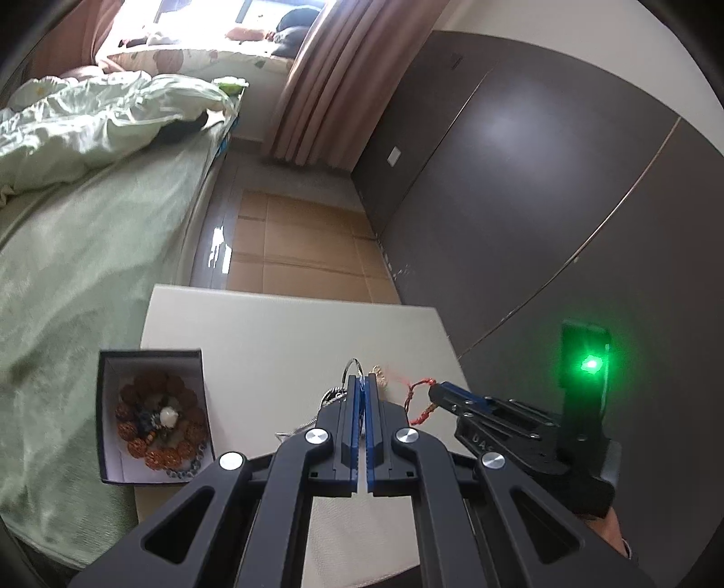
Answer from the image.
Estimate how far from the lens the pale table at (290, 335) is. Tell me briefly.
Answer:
Maybe 33.6 centimeters.
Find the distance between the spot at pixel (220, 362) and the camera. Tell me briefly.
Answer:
Roughly 27.4 centimeters.
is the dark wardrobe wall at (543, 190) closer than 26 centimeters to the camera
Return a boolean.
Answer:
False
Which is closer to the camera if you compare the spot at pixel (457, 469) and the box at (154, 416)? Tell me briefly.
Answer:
The spot at pixel (457, 469) is the nearer one.
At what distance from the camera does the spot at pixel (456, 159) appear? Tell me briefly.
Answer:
90.1 centimeters.
